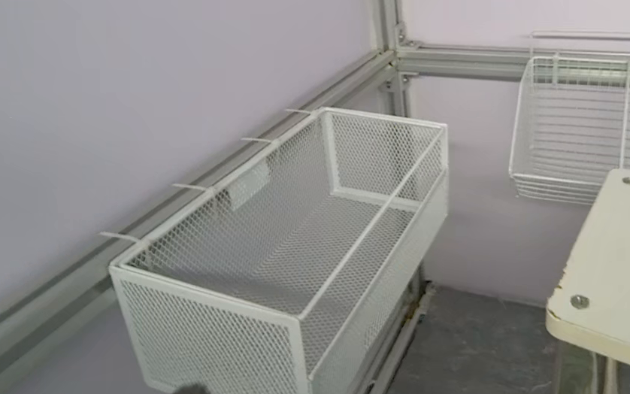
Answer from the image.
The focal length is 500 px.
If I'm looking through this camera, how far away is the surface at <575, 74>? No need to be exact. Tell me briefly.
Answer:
Around 0.56 meters.
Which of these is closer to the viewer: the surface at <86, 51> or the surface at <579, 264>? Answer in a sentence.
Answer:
The nearer one is the surface at <579, 264>.
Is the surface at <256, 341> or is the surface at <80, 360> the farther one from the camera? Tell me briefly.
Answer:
The surface at <80, 360>.
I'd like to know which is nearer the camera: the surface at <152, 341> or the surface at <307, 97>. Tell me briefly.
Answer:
The surface at <152, 341>.
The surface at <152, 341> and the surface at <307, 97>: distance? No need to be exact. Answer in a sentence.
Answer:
The distance is about 0.29 meters.
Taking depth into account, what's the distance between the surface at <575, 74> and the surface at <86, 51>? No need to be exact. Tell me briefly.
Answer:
About 0.50 meters.
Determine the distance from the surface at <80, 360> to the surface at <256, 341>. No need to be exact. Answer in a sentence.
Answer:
I get 0.16 meters.
